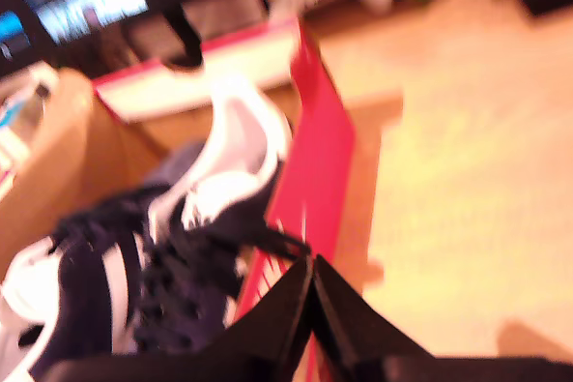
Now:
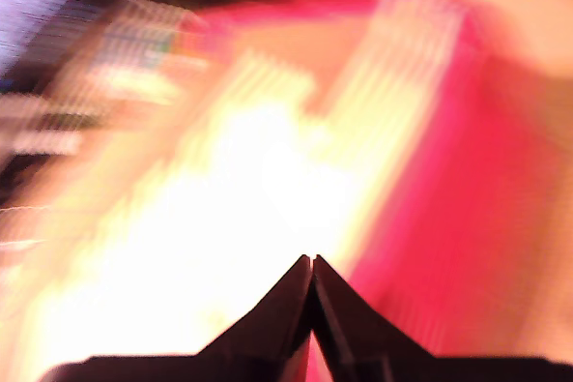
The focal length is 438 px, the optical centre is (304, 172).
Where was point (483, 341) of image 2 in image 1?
[346, 268]
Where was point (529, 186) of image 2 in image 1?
[366, 161]
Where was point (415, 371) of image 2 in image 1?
on the gripper
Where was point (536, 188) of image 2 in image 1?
[371, 162]
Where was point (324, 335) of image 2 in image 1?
on the gripper
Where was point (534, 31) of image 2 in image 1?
[359, 71]
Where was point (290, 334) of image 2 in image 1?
on the gripper
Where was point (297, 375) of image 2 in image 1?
on the gripper
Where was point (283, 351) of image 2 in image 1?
on the gripper
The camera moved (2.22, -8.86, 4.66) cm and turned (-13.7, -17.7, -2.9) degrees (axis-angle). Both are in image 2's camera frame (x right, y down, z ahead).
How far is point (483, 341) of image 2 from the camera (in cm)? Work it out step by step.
Match in image 1: (346, 268)
Lens distortion: small
With the camera's turn undone = (346, 268) rotated by (13.7, 17.7, 2.9) degrees = (486, 170)
Parallax in y = 170 - 341 = -171 px
Pixels from centre = 170 - 172 = -2 px
Depth = (focal length * move down - pixels from centre * move ahead) / parallax = (438 * (-8.86) - (-2) * 4.66) / (-171) = (-3880.68 - (-9.32)) / (-171) = -3871.36 / (-171) = 22.6 cm
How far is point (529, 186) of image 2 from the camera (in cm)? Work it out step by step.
Match in image 1: (366, 161)
Lens distortion: small
With the camera's turn undone = (366, 161) rotated by (13.7, 17.7, 2.9) degrees = (525, 53)
Parallax in y = 53 - 186 = -133 px
Pixels from centre = 53 - 172 = -119 px
Depth = (focal length * move down - pixels from centre * move ahead) / parallax = (438 * (-8.86) - (-119) * 4.66) / (-133) = (-3880.68 - (-554.54)) / (-133) = -3326.14 / (-133) = 25.0 cm
